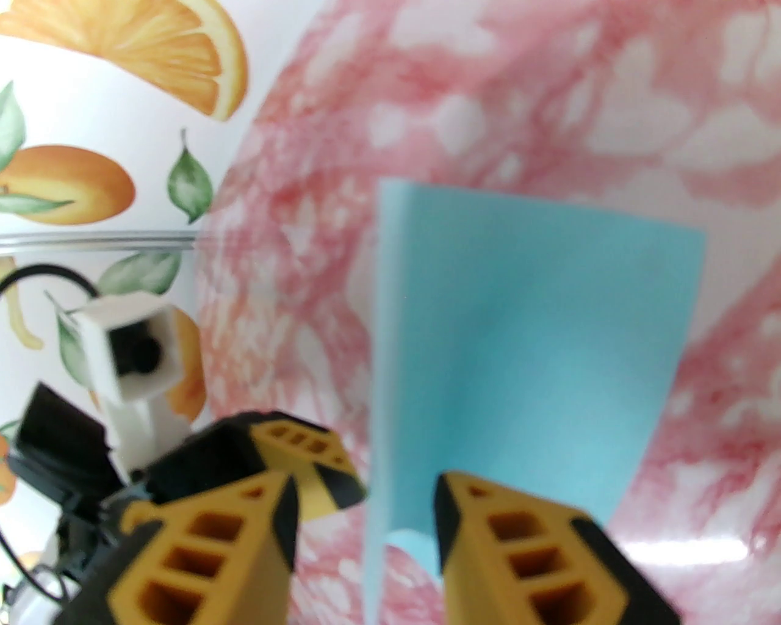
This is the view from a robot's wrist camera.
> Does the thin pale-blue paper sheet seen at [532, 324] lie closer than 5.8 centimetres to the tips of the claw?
No
